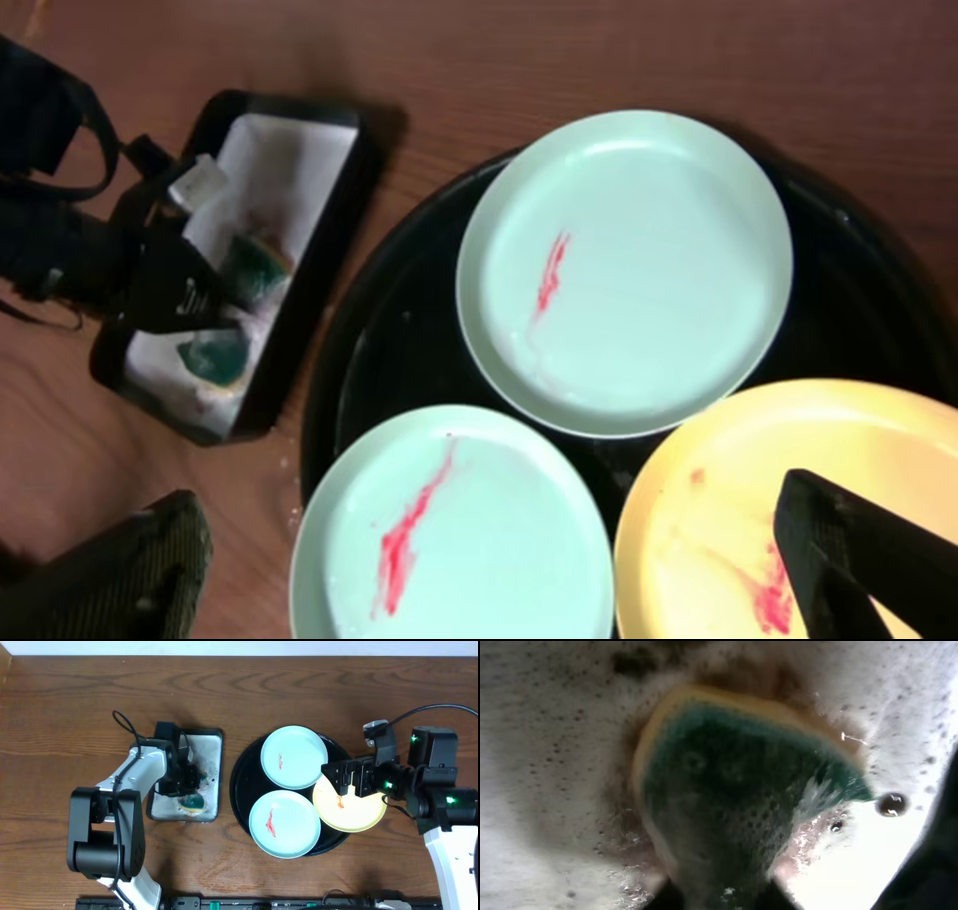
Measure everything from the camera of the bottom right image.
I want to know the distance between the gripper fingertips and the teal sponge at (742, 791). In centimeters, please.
around 4.5 cm
